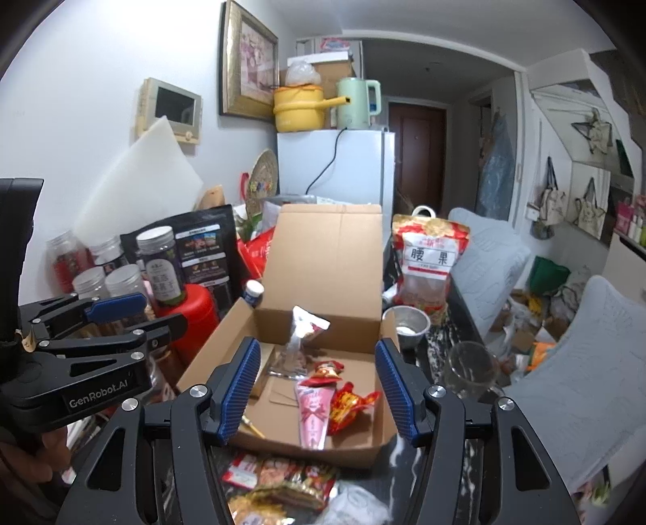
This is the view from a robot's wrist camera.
<question>distance camera pixel <359, 267></question>
<answer>~465 mm</answer>
<question>Depth of pixel <343, 240> from the viewer?</question>
<answer>~495 mm</answer>
<question>Measure pixel <410, 406> to pixel <150, 219>, straight line.</question>
<answer>~583 mm</answer>
<question>Estimate how far pixel <451, 106> lies from pixel <343, 240> in the physical scene.</question>
<answer>~3774 mm</answer>
